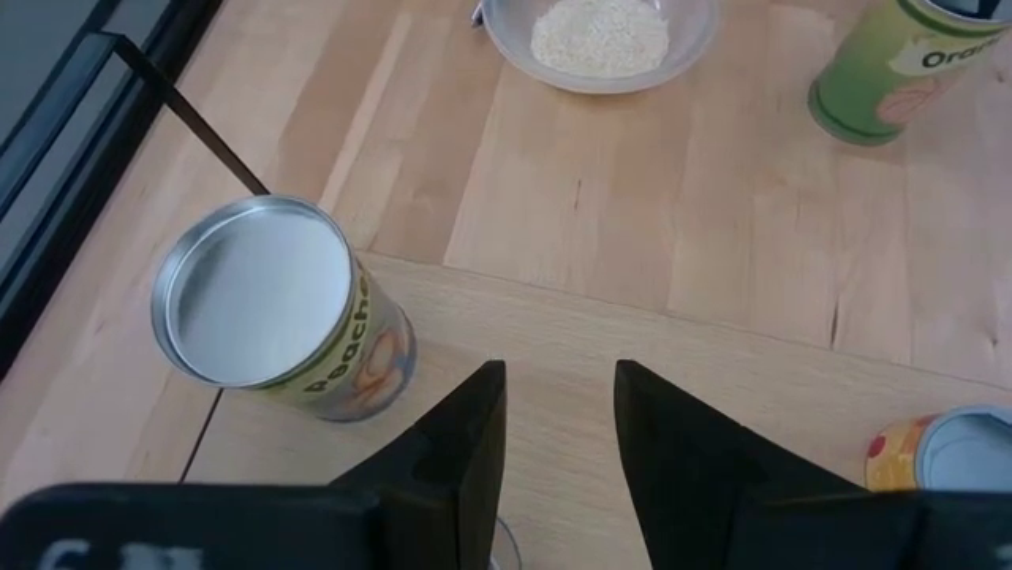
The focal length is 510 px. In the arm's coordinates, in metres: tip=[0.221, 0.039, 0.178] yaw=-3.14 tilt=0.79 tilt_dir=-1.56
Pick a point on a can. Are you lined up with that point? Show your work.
Can: at (279, 323)
Spot straight below the gripper: (538, 463)
Offset right in the picture ≈ -0.088 m
Offset up in the picture ≈ 0.032 m
Picture right, in the arm's axes = (cos(yaw), sin(yaw)) = (cos(-3.14), sin(-3.14)) = (-1.000, -0.002)
Picture up, in the arm's axes = (-sin(yaw), cos(yaw)) = (0.002, -1.000)
Move = offset right · picture right + offset up · picture up = -0.088 · (-1.000, -0.002) + 0.032 · (0.002, -1.000) = (0.088, -0.032) m
New position = tip + move = (0.221, 0.039) + (0.088, -0.032) = (0.309, 0.007) m
Distance to move = √(0.088² + (-0.032)²) = 0.094 m
Lined up (within 0.02 m)? 0.094 ≥ 0.02, so no
